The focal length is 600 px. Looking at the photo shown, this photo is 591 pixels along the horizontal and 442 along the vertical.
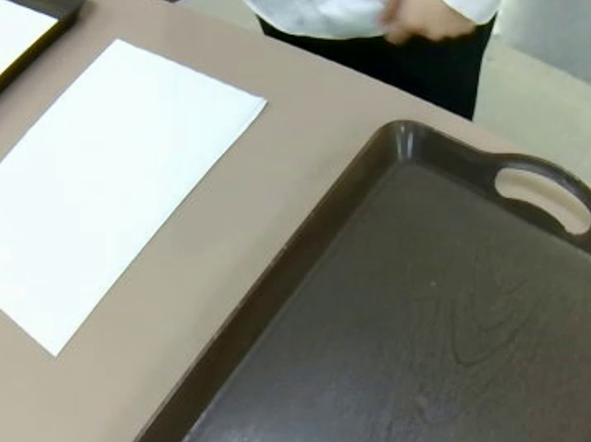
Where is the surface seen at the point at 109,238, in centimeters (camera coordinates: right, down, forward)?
(-16.1, 1.2, 50.2)

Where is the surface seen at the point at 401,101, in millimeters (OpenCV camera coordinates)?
(96, -111, 535)

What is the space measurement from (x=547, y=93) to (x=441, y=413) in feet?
5.15

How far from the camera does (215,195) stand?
0.51m

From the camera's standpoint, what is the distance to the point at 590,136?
1.60 meters

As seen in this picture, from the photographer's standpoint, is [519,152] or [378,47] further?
[378,47]

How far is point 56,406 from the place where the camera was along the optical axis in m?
0.43

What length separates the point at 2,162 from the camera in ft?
1.88

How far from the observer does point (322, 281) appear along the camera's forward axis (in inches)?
17.54

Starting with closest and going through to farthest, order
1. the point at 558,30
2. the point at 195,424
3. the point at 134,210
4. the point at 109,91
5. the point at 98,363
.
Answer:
1. the point at 195,424
2. the point at 98,363
3. the point at 134,210
4. the point at 109,91
5. the point at 558,30

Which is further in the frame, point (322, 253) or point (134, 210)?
point (134, 210)

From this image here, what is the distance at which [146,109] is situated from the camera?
0.57m

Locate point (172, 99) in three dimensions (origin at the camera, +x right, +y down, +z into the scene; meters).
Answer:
(-0.121, -0.121, 0.576)

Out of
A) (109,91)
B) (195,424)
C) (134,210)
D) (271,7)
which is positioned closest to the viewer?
(195,424)

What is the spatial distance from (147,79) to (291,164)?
0.20 meters

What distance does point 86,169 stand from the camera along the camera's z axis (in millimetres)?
547

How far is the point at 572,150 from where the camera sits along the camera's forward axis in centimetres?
158.4

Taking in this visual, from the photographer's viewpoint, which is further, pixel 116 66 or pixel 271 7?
pixel 271 7

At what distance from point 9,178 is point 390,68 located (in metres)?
0.50

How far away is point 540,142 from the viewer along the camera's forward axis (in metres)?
1.61

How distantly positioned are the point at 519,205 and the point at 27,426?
432mm

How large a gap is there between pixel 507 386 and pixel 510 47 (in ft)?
5.47

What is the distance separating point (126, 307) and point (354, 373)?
0.628 feet
